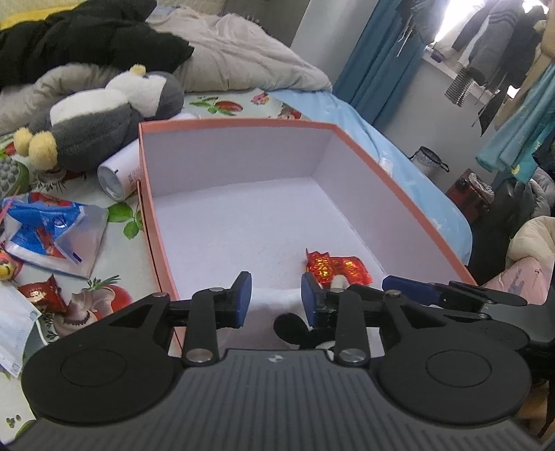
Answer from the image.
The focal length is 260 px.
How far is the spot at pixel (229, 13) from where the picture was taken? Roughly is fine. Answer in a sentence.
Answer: The spot at pixel (229, 13) appears at a camera distance of 58 inches.
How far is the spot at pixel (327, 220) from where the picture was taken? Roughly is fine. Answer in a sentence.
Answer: The spot at pixel (327, 220) appears at a camera distance of 16 inches.
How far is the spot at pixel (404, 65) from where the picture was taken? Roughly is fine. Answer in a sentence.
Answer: The spot at pixel (404, 65) appears at a camera distance of 67 inches.
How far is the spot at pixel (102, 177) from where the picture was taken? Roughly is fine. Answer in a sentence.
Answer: The spot at pixel (102, 177) appears at a camera distance of 11 inches.
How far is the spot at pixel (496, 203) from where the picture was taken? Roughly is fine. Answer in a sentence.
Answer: The spot at pixel (496, 203) appears at a camera distance of 47 inches.
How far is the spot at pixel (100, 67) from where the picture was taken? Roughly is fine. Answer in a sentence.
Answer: The spot at pixel (100, 67) appears at a camera distance of 15 inches.
